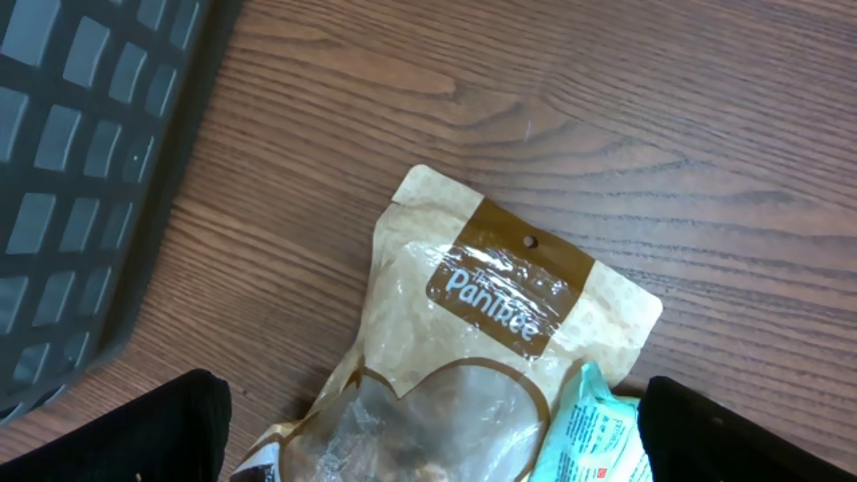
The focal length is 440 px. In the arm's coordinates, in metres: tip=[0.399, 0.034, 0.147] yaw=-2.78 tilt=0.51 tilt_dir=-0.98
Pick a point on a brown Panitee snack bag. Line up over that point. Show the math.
Brown Panitee snack bag: pixel (496, 308)
Spot straight below the gripper: (460, 318)
Error right in the image ≈ 0.018 m
Error up in the image ≈ 0.005 m
Image right, in the arm's axes = (cos(yaw), sin(yaw)) = (cos(-2.78), sin(-2.78)) = (-0.935, -0.354)
Image up, in the arm's axes = (-sin(yaw), cos(yaw)) = (0.354, -0.935)
Move = error right * image right + error up * image up = 0.018 * (-0.935, -0.354) + 0.005 * (0.354, -0.935) = (-0.015, -0.011) m
Goal = tip + move = (0.399, 0.034) + (-0.015, -0.011) = (0.384, 0.023) m
Length of the move = sqrt((-0.015)^2 + (-0.011)^2) = 0.019 m
Lined up already (within 0.02 m)? 0.019 < 0.02, so yes
